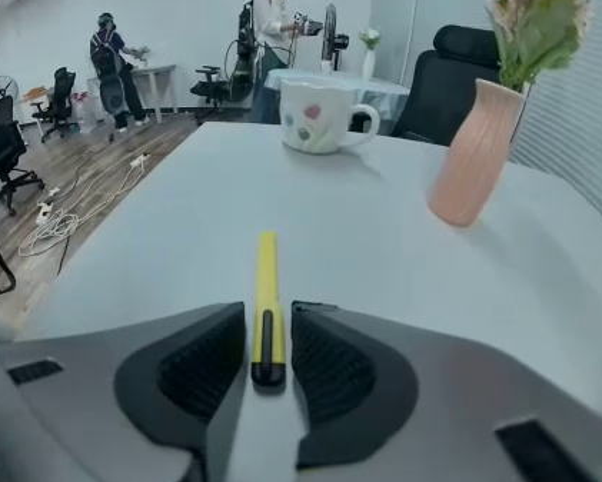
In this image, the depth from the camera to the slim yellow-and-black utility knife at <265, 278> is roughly 5.1 inches.
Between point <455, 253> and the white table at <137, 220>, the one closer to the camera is the white table at <137, 220>.
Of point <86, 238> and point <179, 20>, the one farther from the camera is point <179, 20>.
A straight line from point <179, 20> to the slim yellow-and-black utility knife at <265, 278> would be 142.1 inches long.
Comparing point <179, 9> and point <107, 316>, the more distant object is point <179, 9>.
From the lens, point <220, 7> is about 63.1 inches away.
